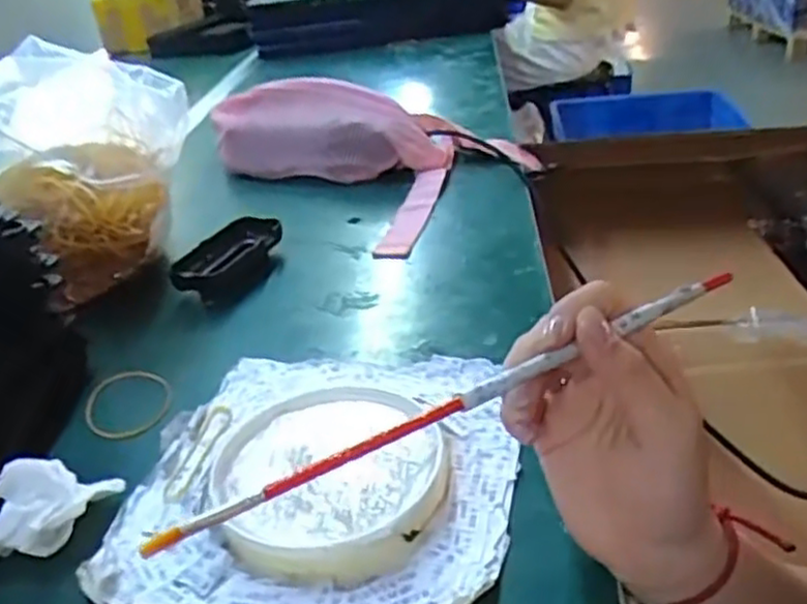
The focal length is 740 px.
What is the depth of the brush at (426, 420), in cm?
26.8
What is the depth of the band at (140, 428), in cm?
48.6
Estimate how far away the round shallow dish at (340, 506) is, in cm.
38.4
